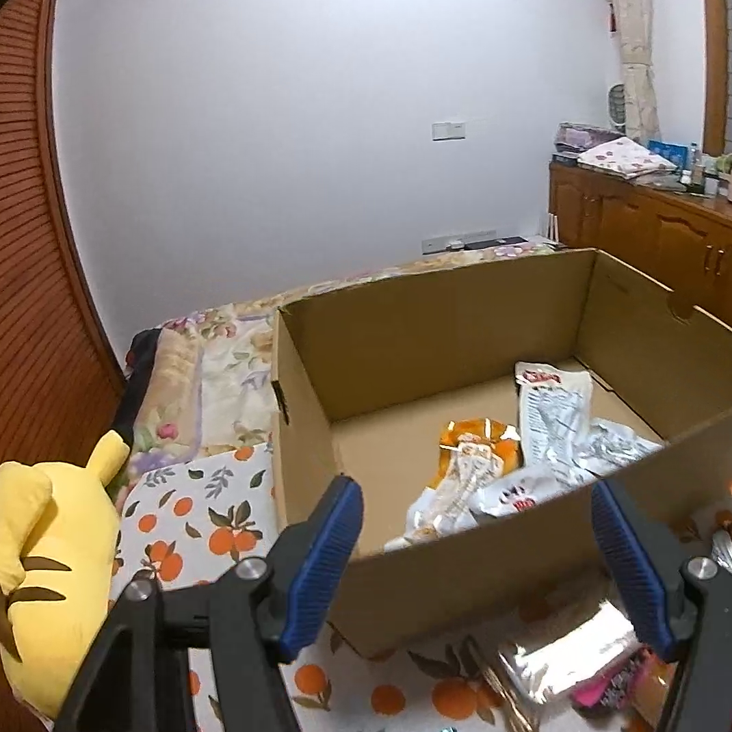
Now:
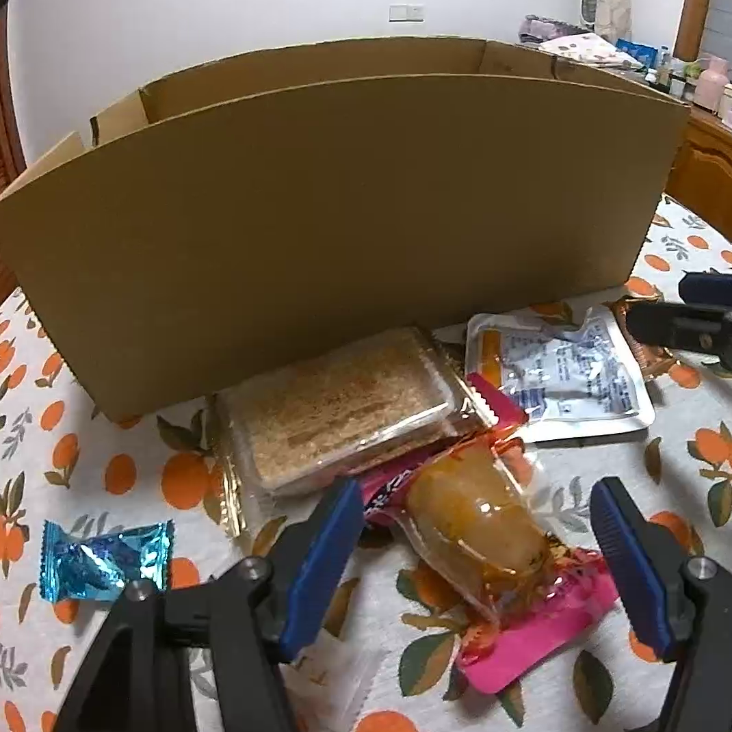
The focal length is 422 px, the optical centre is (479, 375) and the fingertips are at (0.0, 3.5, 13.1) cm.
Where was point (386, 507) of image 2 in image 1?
[621, 697]
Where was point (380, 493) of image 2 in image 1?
[609, 688]
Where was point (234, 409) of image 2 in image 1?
[489, 646]
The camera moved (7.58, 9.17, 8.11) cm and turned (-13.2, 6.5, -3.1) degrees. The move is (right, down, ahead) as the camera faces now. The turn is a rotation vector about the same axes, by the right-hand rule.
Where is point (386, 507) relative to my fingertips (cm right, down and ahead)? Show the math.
Match in image 1: (621, 697)
Lens distortion: too large to triangulate
Depth ≈ 13.0 cm
Right of the camera ≈ -3.0 cm
Down from the camera ≈ 4.3 cm
Offset = (right, down, depth) − fingertips = (-3.0, 4.3, 13.0) − (0.0, 3.5, 13.1) = (-3.0, 0.8, -0.1) cm
If I closed now, would that point be between the fingertips? maybe
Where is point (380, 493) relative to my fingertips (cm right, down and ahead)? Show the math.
Match in image 1: (609, 688)
Lens distortion: too large to triangulate
Depth ≈ 13.7 cm
Right of the camera ≈ -3.4 cm
Down from the camera ≈ 4.0 cm
Offset = (right, down, depth) − fingertips = (-3.4, 4.0, 13.7) − (0.0, 3.5, 13.1) = (-3.4, 0.5, 0.6) cm
If I closed now, would that point be between the fingertips? maybe
